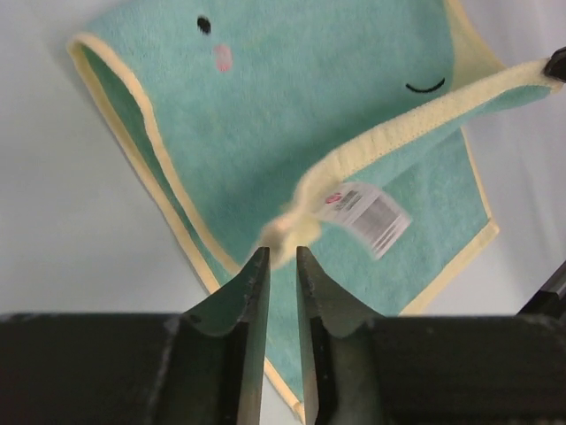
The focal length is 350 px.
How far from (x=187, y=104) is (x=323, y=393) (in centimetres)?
16.3

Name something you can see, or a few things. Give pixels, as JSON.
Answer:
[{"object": "white tag", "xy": [367, 211]}]

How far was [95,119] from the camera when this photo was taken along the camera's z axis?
0.169 m

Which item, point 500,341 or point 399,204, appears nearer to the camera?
point 500,341

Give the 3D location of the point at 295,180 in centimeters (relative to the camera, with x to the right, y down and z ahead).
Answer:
(0.8, -2.0, 21.3)

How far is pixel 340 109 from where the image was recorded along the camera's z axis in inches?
8.99

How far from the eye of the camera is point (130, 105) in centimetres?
17.4

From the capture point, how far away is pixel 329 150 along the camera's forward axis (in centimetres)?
22.3

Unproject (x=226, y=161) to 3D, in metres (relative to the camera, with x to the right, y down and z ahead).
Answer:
(-0.032, -0.029, 0.195)

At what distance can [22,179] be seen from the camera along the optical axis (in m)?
0.155

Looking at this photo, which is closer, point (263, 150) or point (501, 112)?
point (263, 150)

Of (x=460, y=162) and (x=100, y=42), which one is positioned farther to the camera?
(x=460, y=162)

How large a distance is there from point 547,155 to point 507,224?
102mm

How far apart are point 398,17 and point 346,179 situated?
0.161 meters

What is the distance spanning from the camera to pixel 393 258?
0.847 feet

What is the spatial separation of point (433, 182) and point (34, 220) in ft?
0.865

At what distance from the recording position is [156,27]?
0.553 feet

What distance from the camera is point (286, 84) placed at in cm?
21.2
